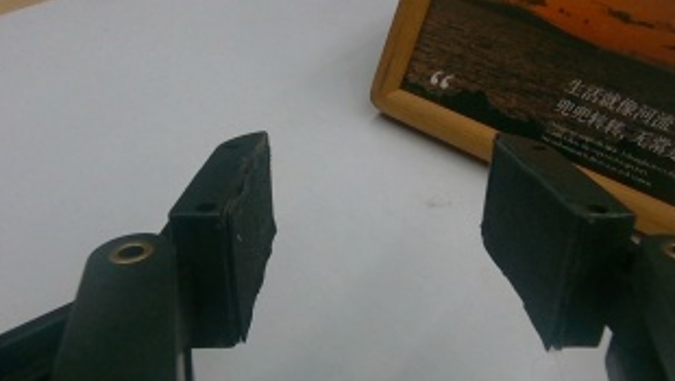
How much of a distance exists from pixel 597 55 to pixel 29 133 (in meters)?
0.271

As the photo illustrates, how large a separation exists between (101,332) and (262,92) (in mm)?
229

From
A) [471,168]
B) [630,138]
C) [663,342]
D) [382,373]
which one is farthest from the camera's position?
[471,168]

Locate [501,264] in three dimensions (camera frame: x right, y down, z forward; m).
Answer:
(0.036, 0.016, 0.102)

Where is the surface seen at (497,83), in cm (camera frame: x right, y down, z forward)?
(7.5, -5.0, 22.0)

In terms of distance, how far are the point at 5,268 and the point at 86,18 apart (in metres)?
0.219

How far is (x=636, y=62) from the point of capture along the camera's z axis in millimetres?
191

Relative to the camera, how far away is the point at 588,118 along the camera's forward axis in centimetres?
20.4

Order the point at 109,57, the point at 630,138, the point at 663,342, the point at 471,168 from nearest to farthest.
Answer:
the point at 663,342
the point at 630,138
the point at 471,168
the point at 109,57

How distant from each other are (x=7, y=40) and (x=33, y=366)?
316 millimetres

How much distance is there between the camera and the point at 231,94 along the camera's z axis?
27.3 centimetres

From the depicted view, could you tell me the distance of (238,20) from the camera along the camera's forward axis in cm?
34.2

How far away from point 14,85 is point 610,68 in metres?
0.307

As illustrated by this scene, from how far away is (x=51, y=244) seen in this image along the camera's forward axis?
190mm

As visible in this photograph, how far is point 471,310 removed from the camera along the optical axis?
177 millimetres

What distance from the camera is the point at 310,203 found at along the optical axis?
213 mm

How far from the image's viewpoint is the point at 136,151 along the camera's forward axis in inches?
9.19

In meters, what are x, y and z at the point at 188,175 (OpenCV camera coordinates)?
(-0.070, -0.007, 0.223)

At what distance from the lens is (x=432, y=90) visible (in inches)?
9.24

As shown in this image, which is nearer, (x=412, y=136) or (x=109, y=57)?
(x=412, y=136)

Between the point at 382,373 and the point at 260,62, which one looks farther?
the point at 260,62

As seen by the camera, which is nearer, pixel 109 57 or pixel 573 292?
pixel 573 292

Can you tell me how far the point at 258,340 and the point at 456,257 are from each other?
0.281 feet
